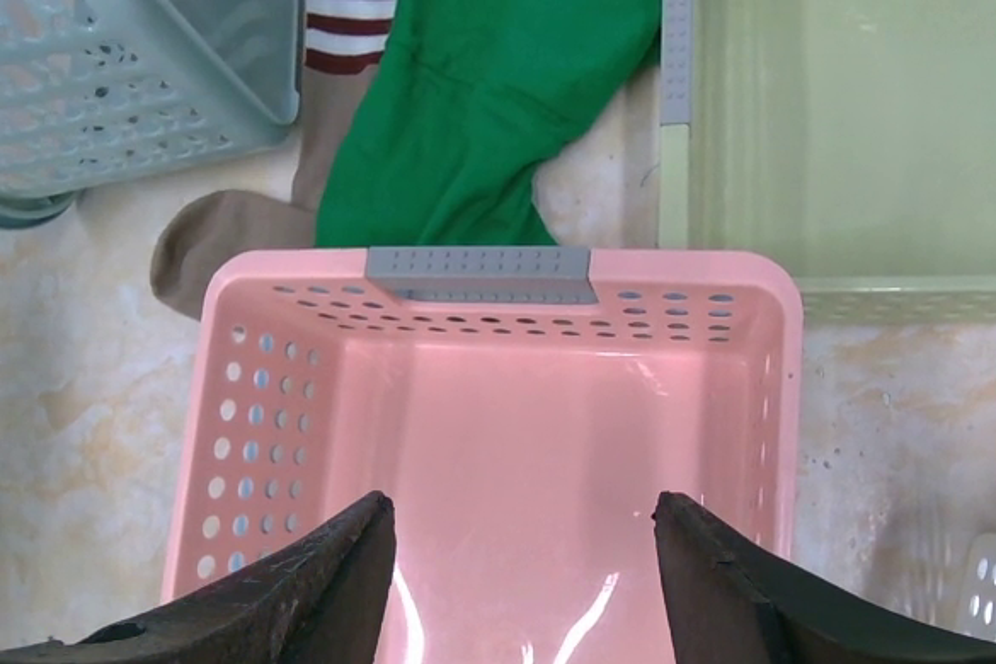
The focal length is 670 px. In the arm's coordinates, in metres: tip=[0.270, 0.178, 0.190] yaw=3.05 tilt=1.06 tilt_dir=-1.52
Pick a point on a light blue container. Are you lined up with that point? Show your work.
Light blue container: at (120, 89)
Going straight down, the gripper lands at: (616, 517)
Offset right in the picture ≈ -0.202 m
Offset up in the picture ≈ 0.182 m
Picture right, in the arm's axes = (cos(yaw), sin(yaw)) = (cos(3.05), sin(3.05)) = (-0.996, 0.091)
Picture up, in the arm's axes = (-sin(yaw), cos(yaw)) = (-0.091, -0.996)
Move = offset right × picture right + offset up × picture up = -0.202 × (-0.996, 0.091) + 0.182 × (-0.091, -0.996) = (0.185, -0.200) m
Goal = tip + move = (0.270, 0.178) + (0.185, -0.200) = (0.455, -0.022) m
Distance to move = √(0.185² + (-0.200)²) = 0.272 m
Lined up (within 0.02 m)? 0.272 ≥ 0.02, so no
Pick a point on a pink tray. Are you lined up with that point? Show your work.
Pink tray: at (523, 433)
Going straight down, the gripper lands at: (616, 517)
Offset right in the picture ≈ -0.042 m
Offset up in the picture ≈ 0.037 m
Picture right, in the arm's axes = (cos(yaw), sin(yaw)) = (cos(3.05), sin(3.05)) = (-0.996, 0.091)
Picture up, in the arm's axes = (-sin(yaw), cos(yaw)) = (-0.091, -0.996)
Move = offset right × picture right + offset up × picture up = -0.042 × (-0.996, 0.091) + 0.037 × (-0.091, -0.996) = (0.038, -0.041) m
Goal = tip + move = (0.270, 0.178) + (0.038, -0.041) = (0.308, 0.137) m
Distance to move = √(0.038² + (-0.041)²) = 0.056 m
Lined up (within 0.02 m)? 0.056 ≥ 0.02, so no
